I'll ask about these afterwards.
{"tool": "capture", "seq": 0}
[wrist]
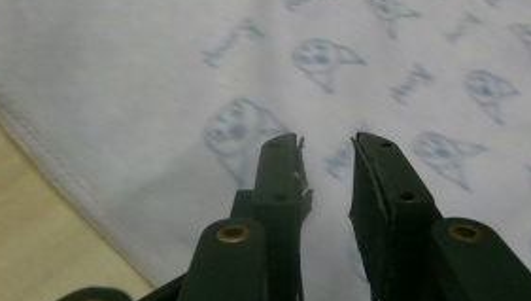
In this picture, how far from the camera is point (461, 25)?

Approximately 20.3 centimeters.

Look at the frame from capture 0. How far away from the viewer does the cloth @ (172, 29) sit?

Approximately 15.8 centimeters.

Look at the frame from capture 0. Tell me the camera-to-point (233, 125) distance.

Approximately 14.2 centimeters.

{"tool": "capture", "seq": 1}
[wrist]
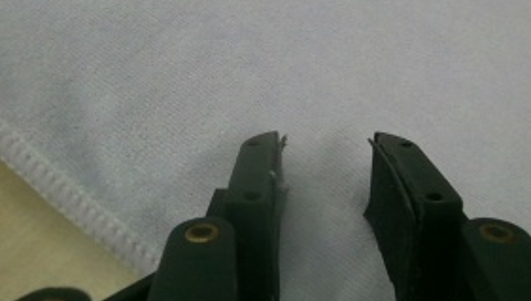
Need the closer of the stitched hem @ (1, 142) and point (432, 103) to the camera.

The stitched hem @ (1, 142).

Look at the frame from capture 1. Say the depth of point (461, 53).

Approximately 17.6 centimeters.

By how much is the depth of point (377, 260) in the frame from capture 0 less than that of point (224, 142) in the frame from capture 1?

5.1 centimeters.

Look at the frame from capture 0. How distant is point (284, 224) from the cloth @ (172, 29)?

Approximately 10.9 centimeters.

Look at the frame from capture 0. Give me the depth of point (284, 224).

Approximately 7.6 centimeters.

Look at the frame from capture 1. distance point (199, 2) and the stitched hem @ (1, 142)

Approximately 8.1 centimeters.

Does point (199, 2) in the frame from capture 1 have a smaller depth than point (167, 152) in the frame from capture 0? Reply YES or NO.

NO.

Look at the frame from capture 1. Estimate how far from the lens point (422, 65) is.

Approximately 16.9 centimeters.

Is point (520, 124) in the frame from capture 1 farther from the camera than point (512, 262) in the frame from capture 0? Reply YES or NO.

YES.

